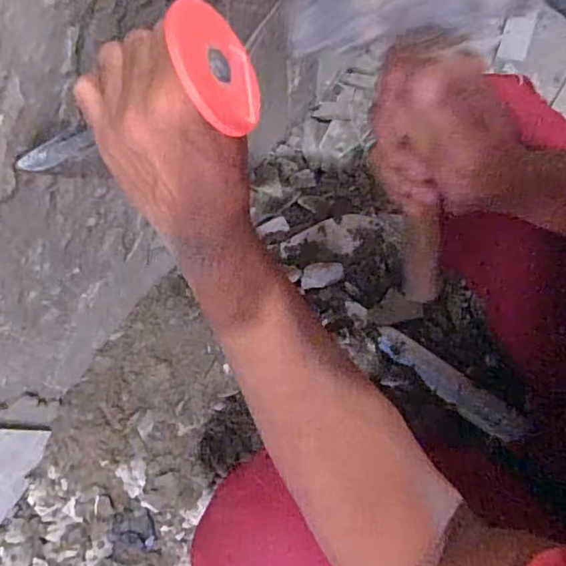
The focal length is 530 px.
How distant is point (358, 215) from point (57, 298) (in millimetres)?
432

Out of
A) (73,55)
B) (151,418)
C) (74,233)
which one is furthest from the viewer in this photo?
(151,418)

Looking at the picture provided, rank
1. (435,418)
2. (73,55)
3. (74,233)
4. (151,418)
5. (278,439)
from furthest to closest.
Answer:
(435,418) → (151,418) → (74,233) → (73,55) → (278,439)

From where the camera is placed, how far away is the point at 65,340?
0.587 m

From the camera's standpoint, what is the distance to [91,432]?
64.8 centimetres

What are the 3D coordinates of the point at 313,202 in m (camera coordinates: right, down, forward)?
(0.045, -0.119, 0.784)

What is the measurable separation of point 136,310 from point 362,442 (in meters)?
0.457

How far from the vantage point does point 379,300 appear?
2.471 feet

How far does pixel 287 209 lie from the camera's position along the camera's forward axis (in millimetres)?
770

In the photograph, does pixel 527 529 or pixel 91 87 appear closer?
pixel 91 87

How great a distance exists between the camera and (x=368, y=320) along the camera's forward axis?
0.741 metres

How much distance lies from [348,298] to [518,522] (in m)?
0.352

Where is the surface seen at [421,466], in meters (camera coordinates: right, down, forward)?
(0.079, 0.105, 0.304)

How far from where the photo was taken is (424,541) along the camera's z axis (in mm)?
270

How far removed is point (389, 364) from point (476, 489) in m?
0.190

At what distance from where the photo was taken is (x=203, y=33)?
298mm

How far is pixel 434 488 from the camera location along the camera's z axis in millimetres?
298

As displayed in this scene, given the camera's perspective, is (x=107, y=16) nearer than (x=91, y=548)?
Yes

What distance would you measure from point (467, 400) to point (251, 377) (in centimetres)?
50.4

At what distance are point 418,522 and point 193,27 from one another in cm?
29.0

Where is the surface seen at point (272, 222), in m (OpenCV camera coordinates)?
(-0.015, -0.086, 0.756)

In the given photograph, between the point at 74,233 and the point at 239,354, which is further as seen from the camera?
the point at 74,233

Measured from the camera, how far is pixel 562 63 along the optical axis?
3.005 ft
